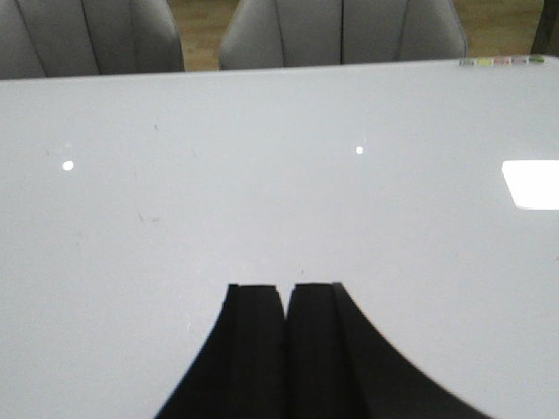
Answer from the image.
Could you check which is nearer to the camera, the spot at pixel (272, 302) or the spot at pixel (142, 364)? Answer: the spot at pixel (272, 302)
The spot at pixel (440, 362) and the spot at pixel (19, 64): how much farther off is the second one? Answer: 26.3 in
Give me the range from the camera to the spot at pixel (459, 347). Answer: 16.0 in
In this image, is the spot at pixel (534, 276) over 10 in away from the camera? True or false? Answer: true
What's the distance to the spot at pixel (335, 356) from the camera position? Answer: 3.6 in
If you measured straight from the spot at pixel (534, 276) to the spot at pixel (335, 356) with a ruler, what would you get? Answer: 17.2 in
